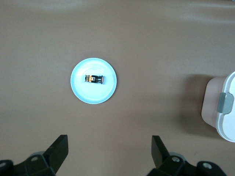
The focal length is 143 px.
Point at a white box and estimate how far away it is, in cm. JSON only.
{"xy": [224, 121], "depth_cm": 43.9}
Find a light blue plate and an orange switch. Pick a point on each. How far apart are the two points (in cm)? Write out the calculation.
Light blue plate: at (82, 94), depth ≈ 58.6 cm
Orange switch: at (94, 78), depth ≈ 55.3 cm
Difference in the image plane ≈ 8.1 cm
Depth difference = 58.6 - 55.3 = 3.3 cm
Total distance = √(difference in the image plane² + depth difference²) = √(8.1² + 3.3²) = 8.7 cm
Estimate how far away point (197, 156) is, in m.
0.602
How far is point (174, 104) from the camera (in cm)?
59.1
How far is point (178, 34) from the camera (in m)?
0.578
